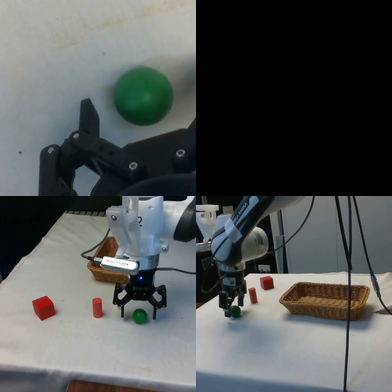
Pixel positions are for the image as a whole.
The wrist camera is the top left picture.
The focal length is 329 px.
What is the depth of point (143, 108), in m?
0.23
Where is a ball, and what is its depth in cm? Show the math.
Position in the image: (144, 95)
Endpoints: (118, 80), (168, 112)
Size in the image = √((168 − 118)² + (112 − 80)²) = 59 px
True size ≈ 4.3 cm
Distance from the camera = focal length × true size ÷ size in the image = 329 × 4.3 ÷ 59 = 24.0 cm
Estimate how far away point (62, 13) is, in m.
0.23
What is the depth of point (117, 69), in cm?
25.6
